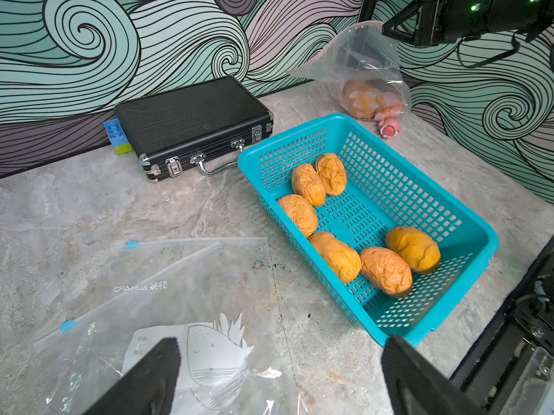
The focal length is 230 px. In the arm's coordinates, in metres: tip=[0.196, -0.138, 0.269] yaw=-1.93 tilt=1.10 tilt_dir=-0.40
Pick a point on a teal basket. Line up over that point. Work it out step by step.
Teal basket: pixel (390, 196)
Where the gripper would land: (264, 377)
Error right in the image: about 0.231 m
Error up in the image: about 0.274 m
Image right, in the arm's axes = (cos(yaw), sin(yaw)) = (cos(-1.93), sin(-1.93)) = (-0.352, -0.936)
Image up, in the arm's axes = (-sin(yaw), cos(yaw)) = (0.936, -0.352)
Move = error right * image right + error up * image up = 0.231 * (-0.352, -0.936) + 0.274 * (0.936, -0.352) = (0.175, -0.313) m
Goal = tip + move = (0.196, -0.138) + (0.175, -0.313) = (0.371, -0.451) m
Distance to move = sqrt(0.175^2 + (-0.313)^2) = 0.359 m
Already lined up (within 0.02 m)? 0.359 >= 0.02, so no
